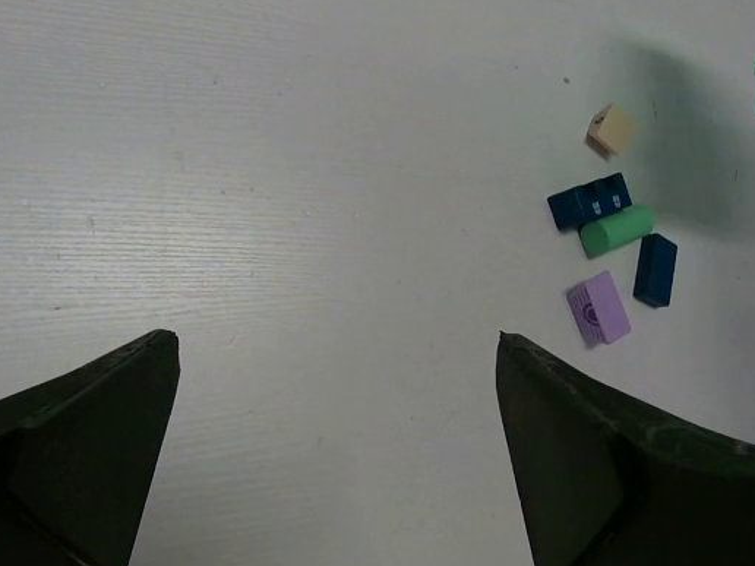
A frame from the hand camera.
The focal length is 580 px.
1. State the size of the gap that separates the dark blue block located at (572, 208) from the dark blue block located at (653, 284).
5 cm
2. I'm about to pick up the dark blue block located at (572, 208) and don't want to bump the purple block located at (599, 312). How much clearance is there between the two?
4 cm
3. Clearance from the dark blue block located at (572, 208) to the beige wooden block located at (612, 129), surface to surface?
3 cm
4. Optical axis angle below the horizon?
62°
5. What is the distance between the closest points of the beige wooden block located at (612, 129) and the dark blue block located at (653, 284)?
8 cm
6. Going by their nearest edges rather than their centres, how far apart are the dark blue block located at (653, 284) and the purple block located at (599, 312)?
5 cm
